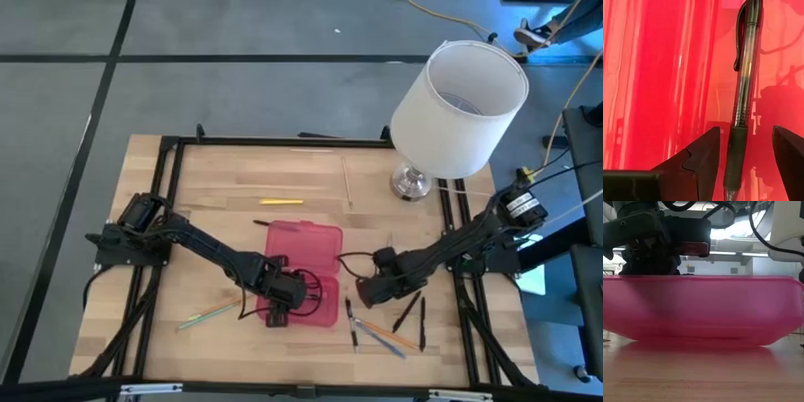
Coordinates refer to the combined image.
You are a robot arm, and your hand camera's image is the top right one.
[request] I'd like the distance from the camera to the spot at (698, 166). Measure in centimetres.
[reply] 6.2 centimetres.
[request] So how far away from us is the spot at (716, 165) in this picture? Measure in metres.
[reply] The spot at (716, 165) sits about 0.090 metres away.
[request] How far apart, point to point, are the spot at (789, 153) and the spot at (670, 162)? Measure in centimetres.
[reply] Roughly 5.1 centimetres.
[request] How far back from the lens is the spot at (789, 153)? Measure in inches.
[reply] Looks like 3.0 inches.
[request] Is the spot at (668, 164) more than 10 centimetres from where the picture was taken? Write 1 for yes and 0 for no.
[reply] 0
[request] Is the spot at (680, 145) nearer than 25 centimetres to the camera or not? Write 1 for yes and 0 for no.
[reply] 1
